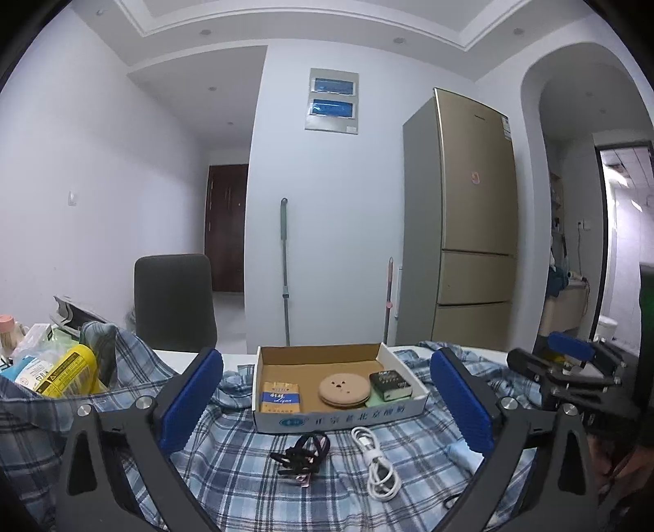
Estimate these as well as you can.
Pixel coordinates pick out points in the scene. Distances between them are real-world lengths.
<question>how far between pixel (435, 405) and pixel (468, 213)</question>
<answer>3.1ft</answer>
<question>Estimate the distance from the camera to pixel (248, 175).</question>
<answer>4.4ft</answer>
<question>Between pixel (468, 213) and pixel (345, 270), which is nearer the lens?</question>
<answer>pixel (468, 213)</answer>
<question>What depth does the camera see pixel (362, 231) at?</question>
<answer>4.8ft</answer>
